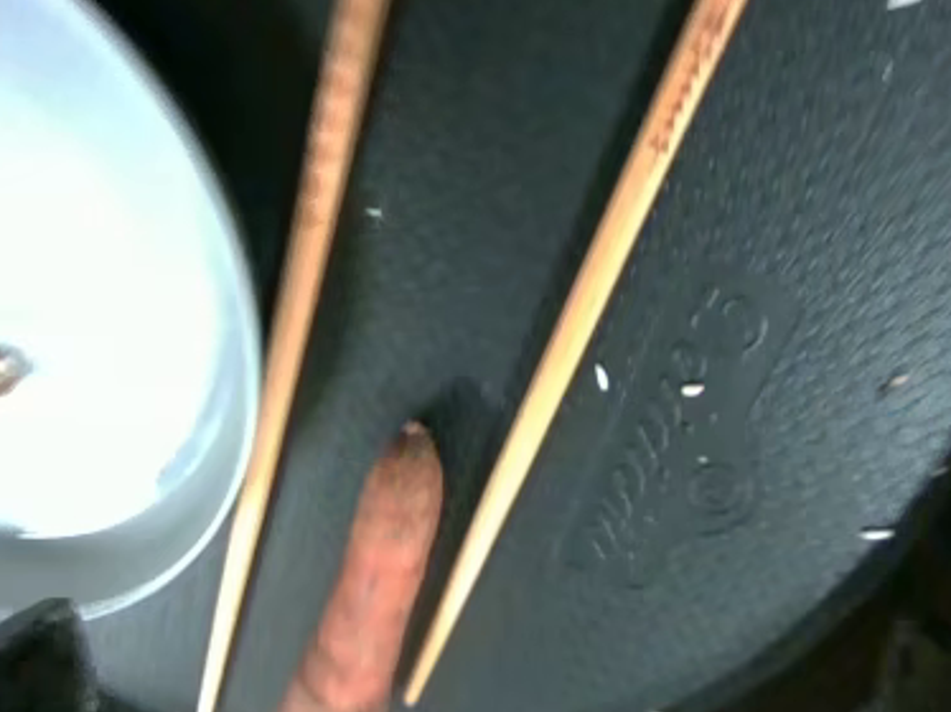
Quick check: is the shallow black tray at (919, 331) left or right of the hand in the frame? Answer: right
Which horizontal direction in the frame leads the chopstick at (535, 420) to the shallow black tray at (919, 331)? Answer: right
